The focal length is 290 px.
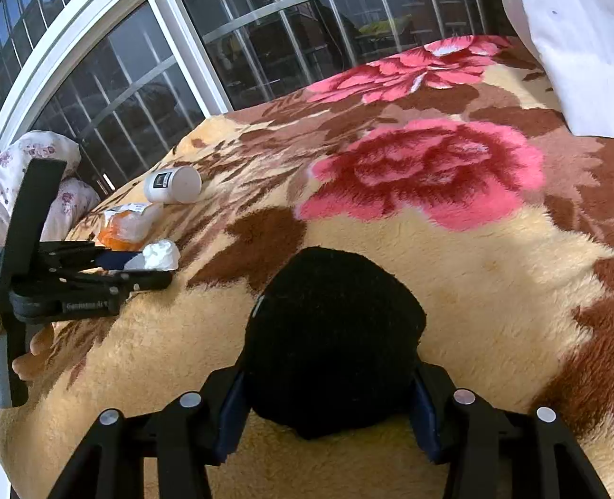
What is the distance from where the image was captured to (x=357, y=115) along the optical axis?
1.107 feet

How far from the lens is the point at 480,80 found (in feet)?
0.990

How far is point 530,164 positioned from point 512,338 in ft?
0.527

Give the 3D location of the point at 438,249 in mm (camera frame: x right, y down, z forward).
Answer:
(73, -1, 152)

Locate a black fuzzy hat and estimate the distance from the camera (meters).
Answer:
[333, 346], 0.083 meters

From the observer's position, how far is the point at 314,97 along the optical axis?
463 millimetres

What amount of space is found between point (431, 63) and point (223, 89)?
39.6 centimetres

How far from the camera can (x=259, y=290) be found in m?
0.185

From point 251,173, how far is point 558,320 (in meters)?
0.308

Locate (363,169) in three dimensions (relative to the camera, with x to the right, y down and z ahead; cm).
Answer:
(4.6, -6.8, 23.6)

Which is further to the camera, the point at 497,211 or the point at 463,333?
the point at 497,211

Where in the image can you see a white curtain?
(611,37)

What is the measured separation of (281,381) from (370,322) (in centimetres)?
3.4

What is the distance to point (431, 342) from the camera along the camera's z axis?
4.19 inches

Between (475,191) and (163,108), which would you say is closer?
(475,191)

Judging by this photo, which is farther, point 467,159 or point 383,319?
point 467,159

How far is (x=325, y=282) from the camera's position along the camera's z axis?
9.5 centimetres

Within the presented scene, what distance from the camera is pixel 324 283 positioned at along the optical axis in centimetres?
9.4

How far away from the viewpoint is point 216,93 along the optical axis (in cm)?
51.0
